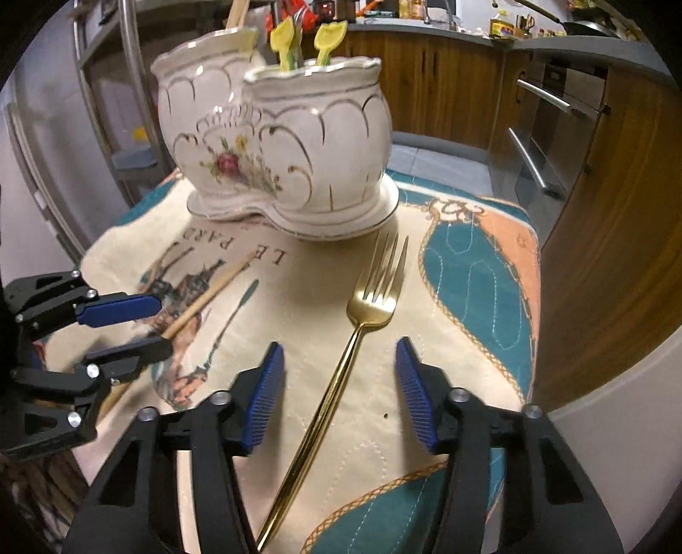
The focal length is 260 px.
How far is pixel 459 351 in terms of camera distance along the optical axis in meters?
0.126

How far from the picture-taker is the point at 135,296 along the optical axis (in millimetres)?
121

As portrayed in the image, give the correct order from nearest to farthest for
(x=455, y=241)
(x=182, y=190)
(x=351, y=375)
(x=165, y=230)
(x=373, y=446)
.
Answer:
(x=373, y=446), (x=351, y=375), (x=455, y=241), (x=165, y=230), (x=182, y=190)

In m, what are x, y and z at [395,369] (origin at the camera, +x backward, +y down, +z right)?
(-0.122, 0.043, 0.027)

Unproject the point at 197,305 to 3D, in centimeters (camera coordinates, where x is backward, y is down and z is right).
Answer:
(-15.5, 1.5, -9.5)

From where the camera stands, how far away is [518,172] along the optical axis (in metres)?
0.709

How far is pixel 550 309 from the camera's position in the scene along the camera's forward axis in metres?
0.409

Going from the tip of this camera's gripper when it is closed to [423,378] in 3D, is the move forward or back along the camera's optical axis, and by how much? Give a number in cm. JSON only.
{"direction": "back", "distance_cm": 4.0}

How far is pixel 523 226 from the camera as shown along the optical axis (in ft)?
0.612

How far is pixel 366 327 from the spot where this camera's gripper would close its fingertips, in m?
0.021

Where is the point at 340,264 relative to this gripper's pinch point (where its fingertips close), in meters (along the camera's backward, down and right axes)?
(-0.042, -0.048, -0.002)

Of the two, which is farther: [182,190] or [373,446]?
[182,190]

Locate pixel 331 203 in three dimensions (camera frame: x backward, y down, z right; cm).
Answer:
(-14.7, -4.5, -0.6)

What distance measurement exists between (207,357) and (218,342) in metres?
0.011

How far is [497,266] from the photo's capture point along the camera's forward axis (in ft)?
0.526

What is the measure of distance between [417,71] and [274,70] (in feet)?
4.658

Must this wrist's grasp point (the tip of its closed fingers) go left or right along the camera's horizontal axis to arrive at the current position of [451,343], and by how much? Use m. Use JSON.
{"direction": "right", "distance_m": 0.058}

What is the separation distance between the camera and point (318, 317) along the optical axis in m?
0.147

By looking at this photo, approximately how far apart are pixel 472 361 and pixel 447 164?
145.0 centimetres

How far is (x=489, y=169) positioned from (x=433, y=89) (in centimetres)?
54.3

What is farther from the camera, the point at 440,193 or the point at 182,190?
the point at 182,190

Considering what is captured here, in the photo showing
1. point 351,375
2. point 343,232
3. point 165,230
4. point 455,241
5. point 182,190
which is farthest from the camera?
point 182,190

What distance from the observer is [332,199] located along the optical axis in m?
0.144

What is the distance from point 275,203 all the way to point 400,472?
0.167 m

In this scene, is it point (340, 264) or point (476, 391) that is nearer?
point (476, 391)

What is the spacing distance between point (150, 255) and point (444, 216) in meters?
0.256

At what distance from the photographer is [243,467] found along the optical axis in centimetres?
9.4
